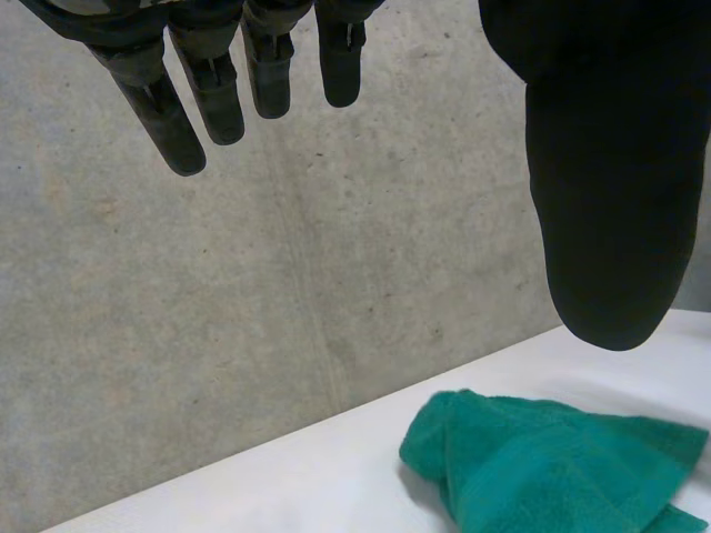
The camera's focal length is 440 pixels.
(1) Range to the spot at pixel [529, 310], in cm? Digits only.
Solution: 86.0
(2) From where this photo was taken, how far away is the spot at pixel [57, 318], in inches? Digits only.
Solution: 23.3
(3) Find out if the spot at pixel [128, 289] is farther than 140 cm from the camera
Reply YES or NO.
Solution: NO
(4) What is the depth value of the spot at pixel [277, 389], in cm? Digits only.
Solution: 69.6
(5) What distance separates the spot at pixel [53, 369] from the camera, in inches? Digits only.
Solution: 23.3
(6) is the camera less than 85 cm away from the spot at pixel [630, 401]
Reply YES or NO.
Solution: YES
